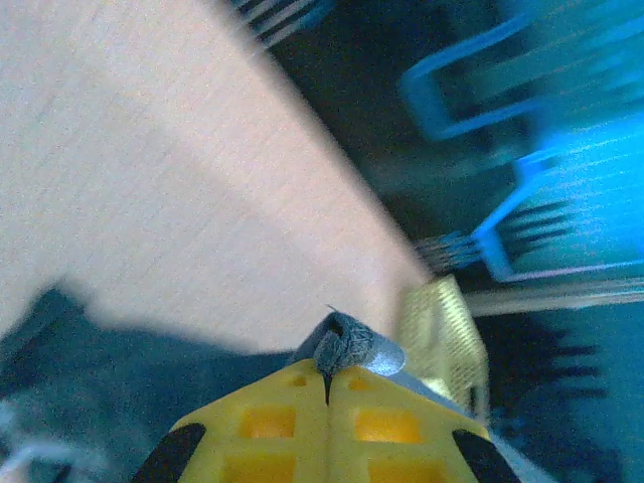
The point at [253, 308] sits 394 millimetres from the camera.
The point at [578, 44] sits 441 millimetres from the camera.
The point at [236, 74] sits 442 millimetres from the camera.
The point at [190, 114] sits 371 millimetres from the camera.
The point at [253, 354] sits 382 millimetres from the camera.
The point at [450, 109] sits 535 millimetres from the camera.
